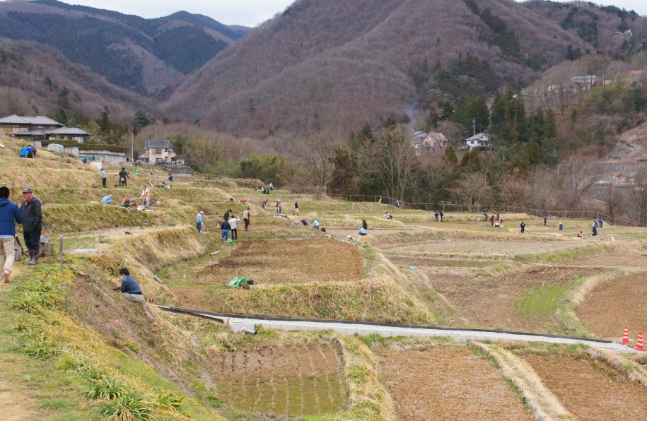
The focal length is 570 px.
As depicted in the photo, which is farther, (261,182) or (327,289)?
(261,182)

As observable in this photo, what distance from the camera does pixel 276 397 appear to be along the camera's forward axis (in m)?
11.1

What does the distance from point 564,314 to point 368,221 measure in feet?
76.0

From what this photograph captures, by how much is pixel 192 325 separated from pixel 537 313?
14.2 meters

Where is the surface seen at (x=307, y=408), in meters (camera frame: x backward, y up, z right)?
(-10.56, -3.63, -0.29)

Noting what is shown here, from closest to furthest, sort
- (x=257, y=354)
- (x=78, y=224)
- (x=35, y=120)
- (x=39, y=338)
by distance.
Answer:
1. (x=39, y=338)
2. (x=257, y=354)
3. (x=78, y=224)
4. (x=35, y=120)

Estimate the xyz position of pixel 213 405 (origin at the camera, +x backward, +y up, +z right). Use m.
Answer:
(-9.67, -3.29, -1.85)

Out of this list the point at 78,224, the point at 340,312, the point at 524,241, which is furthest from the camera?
the point at 524,241

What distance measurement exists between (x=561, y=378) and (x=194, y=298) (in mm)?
10263

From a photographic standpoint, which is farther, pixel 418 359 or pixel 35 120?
pixel 35 120

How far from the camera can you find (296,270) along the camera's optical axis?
73.0ft

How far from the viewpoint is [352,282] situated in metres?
19.5

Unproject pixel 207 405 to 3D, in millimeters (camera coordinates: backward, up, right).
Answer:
(-9442, -3196, -1904)

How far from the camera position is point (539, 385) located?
13.1 m

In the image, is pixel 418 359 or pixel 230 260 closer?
pixel 418 359

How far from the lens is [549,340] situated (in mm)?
16844

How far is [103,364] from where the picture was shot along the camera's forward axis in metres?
7.57

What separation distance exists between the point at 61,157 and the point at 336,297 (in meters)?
29.0

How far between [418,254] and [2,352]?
26.3 metres

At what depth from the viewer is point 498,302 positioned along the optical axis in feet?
78.3

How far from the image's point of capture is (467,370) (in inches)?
555

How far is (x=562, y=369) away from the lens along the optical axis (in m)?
14.8

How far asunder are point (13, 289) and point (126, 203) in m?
17.2
